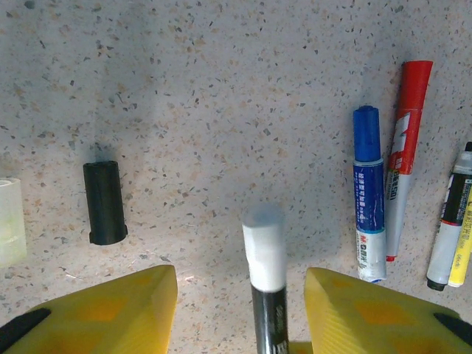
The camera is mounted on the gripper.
Judging from the image, the black cap at (108, 228) is about 4 centimetres long.
The distance separating the black cap at (108, 228) and the blue pen at (367, 164) is roughly 16 centimetres.
The black cap at (108, 228) appears at a camera distance of 13 centimetres.
Checking the pale translucent cap at (12, 223) against the blue pen at (367, 164), the farther from the camera turns out to be the blue pen.
